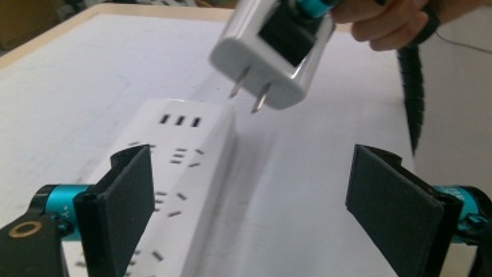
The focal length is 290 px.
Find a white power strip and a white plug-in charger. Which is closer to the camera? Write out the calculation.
White power strip: at (186, 129), depth ≈ 23.8 cm
White plug-in charger: at (266, 52), depth ≈ 12.6 cm
Compare the depths: 12.6 < 23.8
Closer: white plug-in charger
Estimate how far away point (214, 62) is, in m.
0.137
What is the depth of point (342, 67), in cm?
35.7
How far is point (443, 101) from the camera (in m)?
1.251
